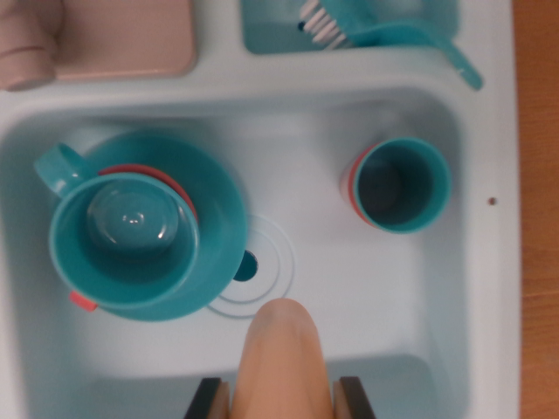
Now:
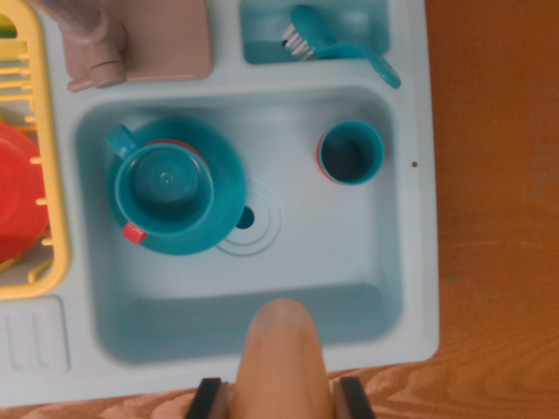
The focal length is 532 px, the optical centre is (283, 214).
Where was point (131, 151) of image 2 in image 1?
[73, 185]
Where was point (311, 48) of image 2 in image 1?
[342, 30]
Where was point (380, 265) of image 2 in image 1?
[431, 333]
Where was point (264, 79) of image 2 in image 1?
[274, 77]
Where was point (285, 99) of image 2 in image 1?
[301, 105]
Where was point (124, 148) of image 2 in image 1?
[62, 181]
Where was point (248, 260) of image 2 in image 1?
[249, 324]
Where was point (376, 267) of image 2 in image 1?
[424, 334]
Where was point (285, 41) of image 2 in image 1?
[302, 22]
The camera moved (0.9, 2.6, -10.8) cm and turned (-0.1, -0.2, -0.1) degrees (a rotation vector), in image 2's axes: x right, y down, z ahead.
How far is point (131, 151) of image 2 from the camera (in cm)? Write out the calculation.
Same point in image 1: (73, 185)
Lens distortion: small
Without the rotation = (73, 185) rotated by (0.1, 0.2, 0.1) degrees = (75, 184)
Shift in x = 75 − 131 = -56 px
Pixels from centre = 75 − 283 = -208 px
Depth = (focal length × move right − pixels from centre × move ahead) ÷ shift = (532 × 0.9 − (-208) × (-10.8)) ÷ (-56) = (478.8 − 2246.4) ÷ (-56) = -1767.6 ÷ (-56) = 31.6 cm
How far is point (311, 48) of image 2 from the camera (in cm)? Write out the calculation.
Same point in image 1: (342, 30)
Lens distortion: small
Without the rotation = (342, 30) rotated by (0.1, 0.2, 0.1) degrees = (344, 29)
Shift in x = 344 − 311 = 33 px
Pixels from centre = 344 − 283 = 61 px
Depth = (focal length × move right − pixels from centre × move ahead) ÷ shift = (532 × 0.9 − 61 × (-10.8)) ÷ 33 = (478.8 − (-658.8)) ÷ 33 = 1137.6 ÷ 33 = 34.5 cm
